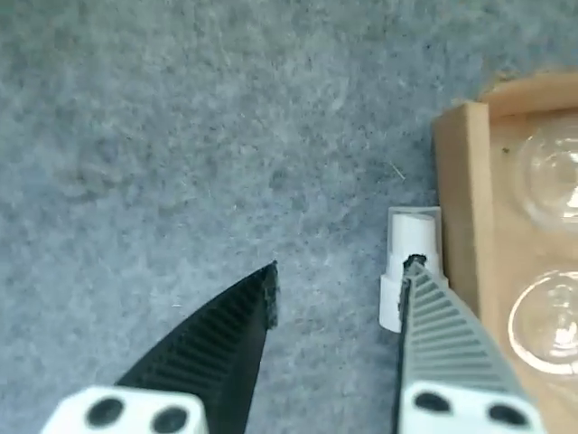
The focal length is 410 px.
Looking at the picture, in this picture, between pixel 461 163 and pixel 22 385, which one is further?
pixel 22 385

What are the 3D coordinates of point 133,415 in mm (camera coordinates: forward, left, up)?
(73, 28, -35)

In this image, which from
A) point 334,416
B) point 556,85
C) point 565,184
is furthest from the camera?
point 334,416

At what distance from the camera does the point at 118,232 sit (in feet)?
0.52

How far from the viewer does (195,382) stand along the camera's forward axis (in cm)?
8.7

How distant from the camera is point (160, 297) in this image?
0.524ft

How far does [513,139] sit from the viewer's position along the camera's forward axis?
0.448 ft

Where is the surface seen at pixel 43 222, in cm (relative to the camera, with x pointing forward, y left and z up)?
(16.1, 9.6, -0.3)

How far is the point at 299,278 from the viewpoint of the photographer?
153mm

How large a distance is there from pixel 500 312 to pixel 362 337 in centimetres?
4.9

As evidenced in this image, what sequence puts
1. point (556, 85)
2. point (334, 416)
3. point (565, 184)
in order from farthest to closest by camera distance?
point (334, 416), point (565, 184), point (556, 85)

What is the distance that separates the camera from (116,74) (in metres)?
0.15

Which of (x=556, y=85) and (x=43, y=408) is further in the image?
(x=43, y=408)

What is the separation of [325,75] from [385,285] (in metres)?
0.07

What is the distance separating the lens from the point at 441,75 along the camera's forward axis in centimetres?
13.9

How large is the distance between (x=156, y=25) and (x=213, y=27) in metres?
0.02

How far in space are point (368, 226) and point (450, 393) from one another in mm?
78

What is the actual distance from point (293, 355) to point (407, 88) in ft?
0.35

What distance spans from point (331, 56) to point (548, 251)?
0.330 feet

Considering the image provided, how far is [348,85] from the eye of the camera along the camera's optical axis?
0.14 m

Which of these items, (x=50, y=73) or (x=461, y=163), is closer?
(x=461, y=163)

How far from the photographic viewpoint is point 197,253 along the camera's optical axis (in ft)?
0.51

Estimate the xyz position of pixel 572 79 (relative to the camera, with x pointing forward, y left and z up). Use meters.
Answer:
(0.099, -0.069, 0.033)
